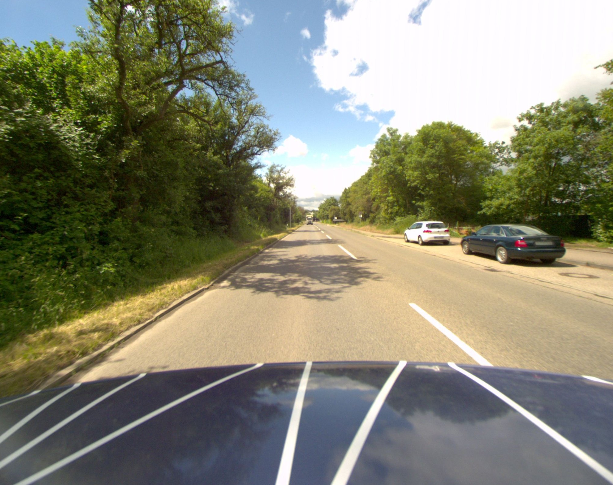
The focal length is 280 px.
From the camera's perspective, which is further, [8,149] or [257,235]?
[257,235]

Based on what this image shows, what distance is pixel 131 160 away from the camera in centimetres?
706

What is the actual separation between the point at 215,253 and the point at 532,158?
23.9 meters

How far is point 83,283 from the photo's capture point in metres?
6.19

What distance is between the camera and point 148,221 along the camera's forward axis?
8730mm

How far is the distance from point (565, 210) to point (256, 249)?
24.5 m

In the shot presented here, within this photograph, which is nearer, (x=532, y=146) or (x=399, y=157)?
(x=532, y=146)

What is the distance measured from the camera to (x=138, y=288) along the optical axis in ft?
24.8

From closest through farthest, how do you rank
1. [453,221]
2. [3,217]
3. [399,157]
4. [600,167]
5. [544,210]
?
[3,217]
[600,167]
[544,210]
[453,221]
[399,157]

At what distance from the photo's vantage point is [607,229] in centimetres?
1805

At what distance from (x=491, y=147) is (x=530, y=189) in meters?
15.8

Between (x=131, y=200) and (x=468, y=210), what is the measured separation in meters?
28.6

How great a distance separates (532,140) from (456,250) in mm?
13523

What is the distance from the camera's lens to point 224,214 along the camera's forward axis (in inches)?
728

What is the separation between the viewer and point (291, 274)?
346 inches

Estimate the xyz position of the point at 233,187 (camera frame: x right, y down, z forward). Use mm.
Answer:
(-4293, -3279, 16225)

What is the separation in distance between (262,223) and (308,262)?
23.2m

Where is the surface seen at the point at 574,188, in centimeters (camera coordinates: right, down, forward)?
(2179, -442, 2201)

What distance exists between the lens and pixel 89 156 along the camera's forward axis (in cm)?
718

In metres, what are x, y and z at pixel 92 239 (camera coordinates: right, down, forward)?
(-5.70, -0.09, 7.47)

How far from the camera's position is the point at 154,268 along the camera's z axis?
356 inches

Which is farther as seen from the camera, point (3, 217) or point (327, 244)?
point (327, 244)

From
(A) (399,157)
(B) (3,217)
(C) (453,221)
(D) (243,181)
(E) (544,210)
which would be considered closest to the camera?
(B) (3,217)
